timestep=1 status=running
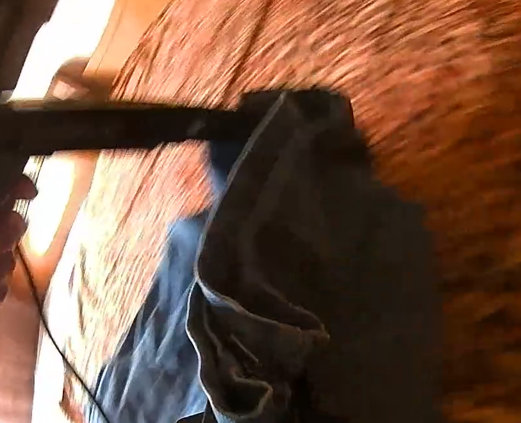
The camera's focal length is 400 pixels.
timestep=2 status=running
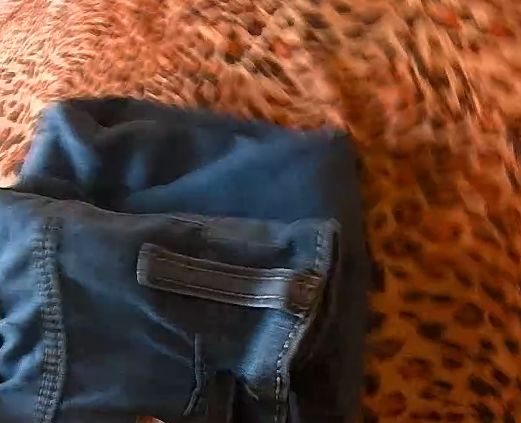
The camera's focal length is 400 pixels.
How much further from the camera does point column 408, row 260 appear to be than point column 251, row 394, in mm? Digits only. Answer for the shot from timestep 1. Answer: 77
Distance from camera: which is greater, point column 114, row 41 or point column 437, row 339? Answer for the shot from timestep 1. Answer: point column 114, row 41
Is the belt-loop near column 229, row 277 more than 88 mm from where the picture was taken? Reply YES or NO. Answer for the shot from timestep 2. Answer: YES
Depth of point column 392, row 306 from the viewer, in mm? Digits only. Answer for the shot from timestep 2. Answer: 147
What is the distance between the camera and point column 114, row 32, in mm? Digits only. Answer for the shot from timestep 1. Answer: 1581
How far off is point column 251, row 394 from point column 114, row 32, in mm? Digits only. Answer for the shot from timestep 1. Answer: 1845
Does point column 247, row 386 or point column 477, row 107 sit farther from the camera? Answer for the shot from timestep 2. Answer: point column 477, row 107
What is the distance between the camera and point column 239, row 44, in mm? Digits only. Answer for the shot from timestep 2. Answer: 230
